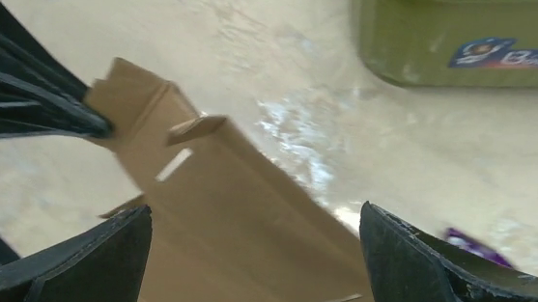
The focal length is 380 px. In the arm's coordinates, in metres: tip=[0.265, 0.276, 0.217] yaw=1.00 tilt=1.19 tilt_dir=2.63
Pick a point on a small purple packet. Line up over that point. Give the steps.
Small purple packet: pixel (452, 233)
Where the gripper would land: (292, 254)
Offset right in the image: about 0.129 m
Offset up in the image: about 0.012 m
Image right, in the arm's axes = (cos(yaw), sin(yaw)) = (cos(1.00), sin(1.00)) = (0.540, 0.841)
Image up, in the arm's axes = (-sin(yaw), cos(yaw)) = (-0.841, 0.540)
Move = offset right * image right + offset up * image up = 0.129 * (0.540, 0.841) + 0.012 * (-0.841, 0.540) = (0.060, 0.115) m
Goal = tip + move = (0.265, 0.276) + (0.060, 0.115) = (0.325, 0.391) m
Distance to move = sqrt(0.060^2 + 0.115^2) = 0.130 m
Lined up before the move (within 0.02 m)? 0.130 >= 0.02, so no
